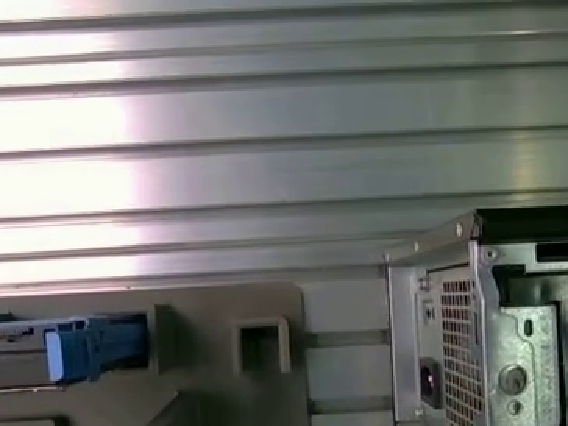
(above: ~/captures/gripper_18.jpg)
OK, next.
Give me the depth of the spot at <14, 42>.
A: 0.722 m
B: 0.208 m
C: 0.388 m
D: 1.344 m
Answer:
C
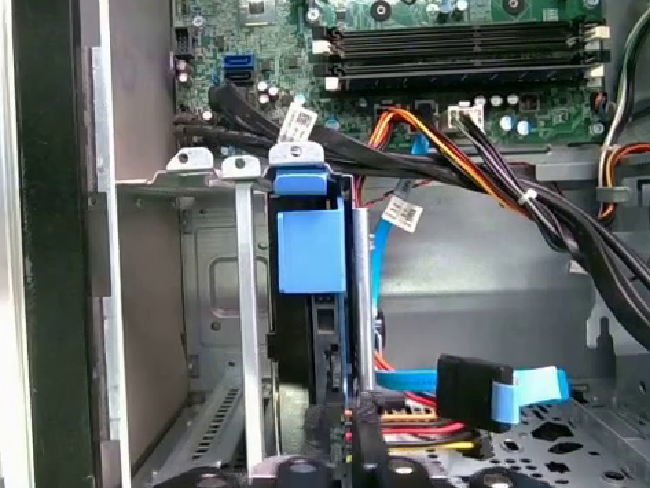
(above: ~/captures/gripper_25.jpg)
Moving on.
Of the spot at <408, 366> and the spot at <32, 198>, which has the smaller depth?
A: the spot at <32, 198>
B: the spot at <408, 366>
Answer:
A
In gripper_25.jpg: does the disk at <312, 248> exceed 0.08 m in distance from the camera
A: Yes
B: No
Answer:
A
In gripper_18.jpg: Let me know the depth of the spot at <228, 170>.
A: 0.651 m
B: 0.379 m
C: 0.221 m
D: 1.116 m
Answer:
B
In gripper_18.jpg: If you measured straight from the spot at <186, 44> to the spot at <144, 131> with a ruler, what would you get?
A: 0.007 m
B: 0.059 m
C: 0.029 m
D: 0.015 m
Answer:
B
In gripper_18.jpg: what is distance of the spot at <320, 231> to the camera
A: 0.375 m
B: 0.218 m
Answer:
A
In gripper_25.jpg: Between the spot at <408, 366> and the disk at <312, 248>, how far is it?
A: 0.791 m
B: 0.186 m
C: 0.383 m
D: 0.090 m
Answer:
B
